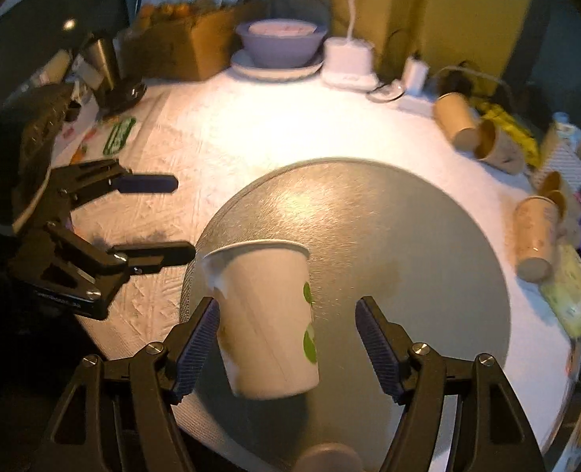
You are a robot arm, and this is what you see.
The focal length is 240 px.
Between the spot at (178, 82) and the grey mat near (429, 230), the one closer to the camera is the grey mat near (429, 230).
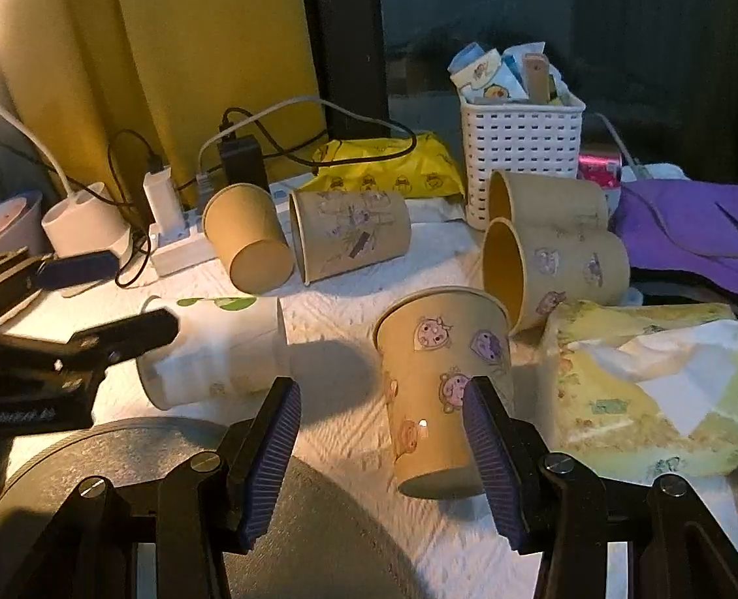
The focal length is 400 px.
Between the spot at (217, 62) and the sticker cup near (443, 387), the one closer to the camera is the sticker cup near (443, 387).
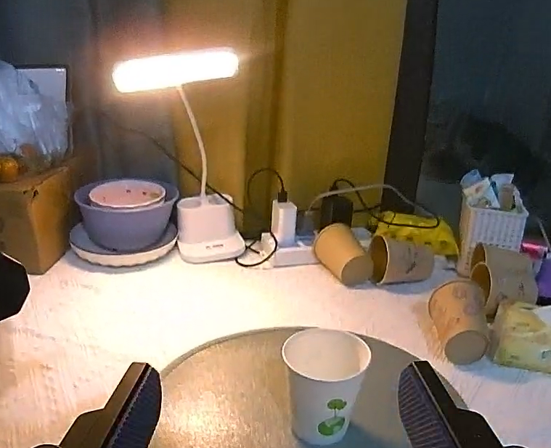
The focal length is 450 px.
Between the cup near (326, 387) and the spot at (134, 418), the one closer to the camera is the spot at (134, 418).
